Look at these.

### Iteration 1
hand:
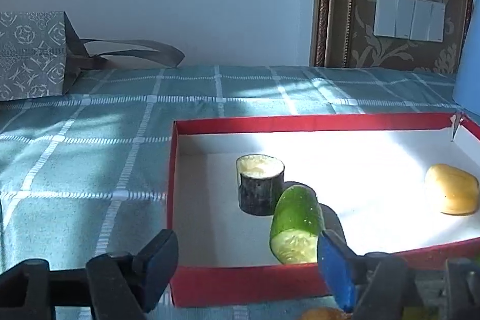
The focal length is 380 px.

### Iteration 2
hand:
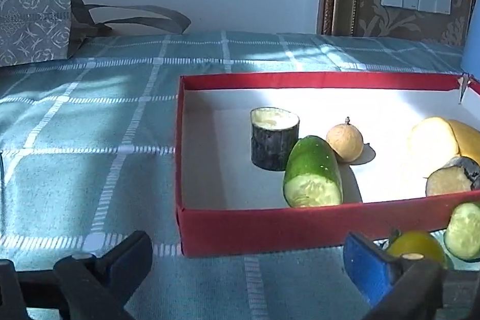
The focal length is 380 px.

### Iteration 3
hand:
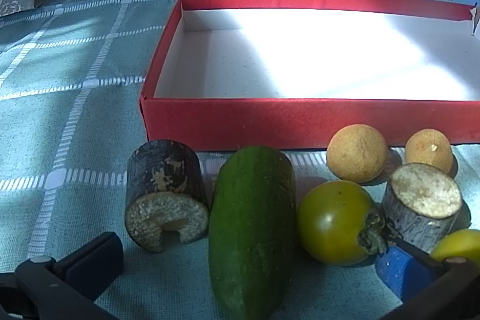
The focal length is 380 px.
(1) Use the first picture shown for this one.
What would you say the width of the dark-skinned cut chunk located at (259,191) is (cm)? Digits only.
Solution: 3.2
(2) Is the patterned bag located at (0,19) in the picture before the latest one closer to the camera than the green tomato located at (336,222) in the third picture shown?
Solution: no
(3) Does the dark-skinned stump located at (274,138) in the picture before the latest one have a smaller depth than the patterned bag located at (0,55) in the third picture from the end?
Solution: yes
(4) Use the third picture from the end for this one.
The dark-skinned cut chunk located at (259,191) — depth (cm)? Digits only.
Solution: 26.7
